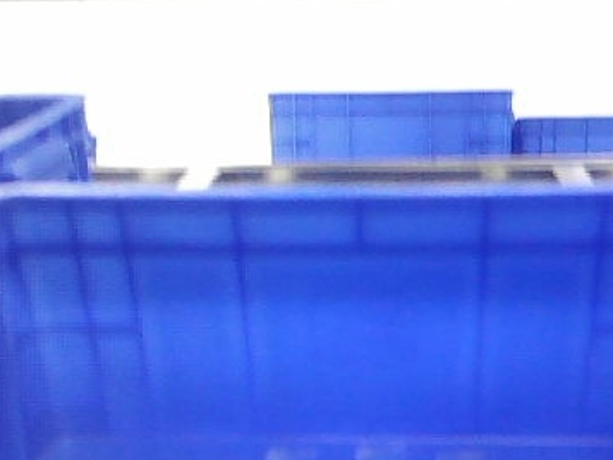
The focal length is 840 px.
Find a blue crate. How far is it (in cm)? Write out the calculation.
Pixel: (356, 126)
Endpoints: (272, 128), (512, 123)
Span in pixels = sqrt((512 - 272)^2 + (128 - 123)^2) = 240 px
Real span ≈ 42.4 cm
Depth = focal length * real span / span in pixels = 840 * 42.4 / 240 = 148.4 cm
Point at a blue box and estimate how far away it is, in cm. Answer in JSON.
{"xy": [600, 134], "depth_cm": 180.7}
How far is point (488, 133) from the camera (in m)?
1.494
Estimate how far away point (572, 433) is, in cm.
52.0
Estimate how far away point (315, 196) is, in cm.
46.5
